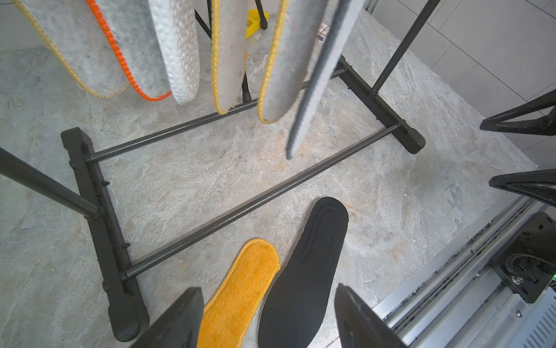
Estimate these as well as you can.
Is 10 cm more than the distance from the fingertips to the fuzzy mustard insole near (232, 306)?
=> Nope.
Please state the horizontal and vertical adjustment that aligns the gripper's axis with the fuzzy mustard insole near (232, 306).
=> Left 4.9 cm; down 16.2 cm.
